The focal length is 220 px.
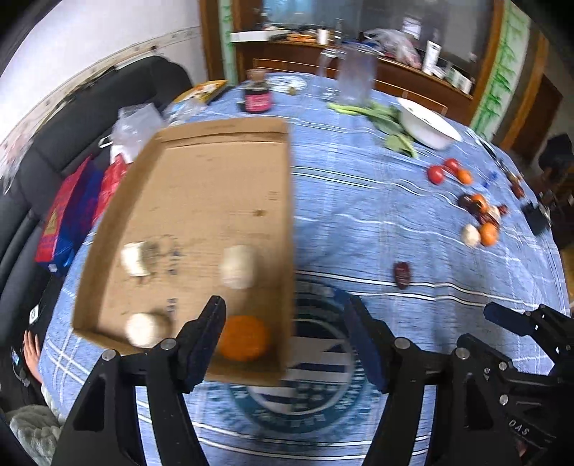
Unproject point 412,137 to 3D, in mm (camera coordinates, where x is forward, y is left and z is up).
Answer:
(344, -245, 202)

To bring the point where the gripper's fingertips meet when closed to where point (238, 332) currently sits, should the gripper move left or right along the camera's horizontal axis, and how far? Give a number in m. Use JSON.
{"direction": "left", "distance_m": 0.033}

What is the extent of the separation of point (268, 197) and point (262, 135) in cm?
11.4

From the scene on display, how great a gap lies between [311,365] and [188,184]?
241 mm

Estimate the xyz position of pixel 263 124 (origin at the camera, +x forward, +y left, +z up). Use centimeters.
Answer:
(27.4, 3.1, 16.2)

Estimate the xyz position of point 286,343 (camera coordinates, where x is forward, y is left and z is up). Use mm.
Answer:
(140, -1, -70)

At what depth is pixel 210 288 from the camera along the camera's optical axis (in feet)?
0.602

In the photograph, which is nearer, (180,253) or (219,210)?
(180,253)

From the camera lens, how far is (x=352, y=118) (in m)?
0.373

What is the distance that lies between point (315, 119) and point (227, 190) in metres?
0.236

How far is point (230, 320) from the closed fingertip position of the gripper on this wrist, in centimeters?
4.9

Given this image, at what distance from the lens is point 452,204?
0.840ft

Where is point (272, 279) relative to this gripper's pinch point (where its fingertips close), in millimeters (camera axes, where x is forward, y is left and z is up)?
(61, 12, 1)

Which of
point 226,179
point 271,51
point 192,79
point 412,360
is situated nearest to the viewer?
point 412,360

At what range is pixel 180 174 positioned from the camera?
0.858ft

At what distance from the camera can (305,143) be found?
0.305 m

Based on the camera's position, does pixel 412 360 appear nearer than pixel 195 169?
Yes

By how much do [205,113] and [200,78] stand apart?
1.154 metres

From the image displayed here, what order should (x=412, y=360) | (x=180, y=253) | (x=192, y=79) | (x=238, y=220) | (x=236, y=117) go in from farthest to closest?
(x=192, y=79) > (x=236, y=117) > (x=238, y=220) > (x=180, y=253) > (x=412, y=360)

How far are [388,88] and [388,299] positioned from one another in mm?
941

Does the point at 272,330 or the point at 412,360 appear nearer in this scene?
the point at 412,360

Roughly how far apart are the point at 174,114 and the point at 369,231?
94.2cm

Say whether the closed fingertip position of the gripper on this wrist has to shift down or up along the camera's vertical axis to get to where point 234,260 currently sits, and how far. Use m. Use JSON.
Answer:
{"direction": "up", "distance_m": 0.020}

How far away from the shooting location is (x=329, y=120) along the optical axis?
1.188ft

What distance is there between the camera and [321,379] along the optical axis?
148 mm

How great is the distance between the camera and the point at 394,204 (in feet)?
0.798

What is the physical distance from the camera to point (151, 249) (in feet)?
0.659
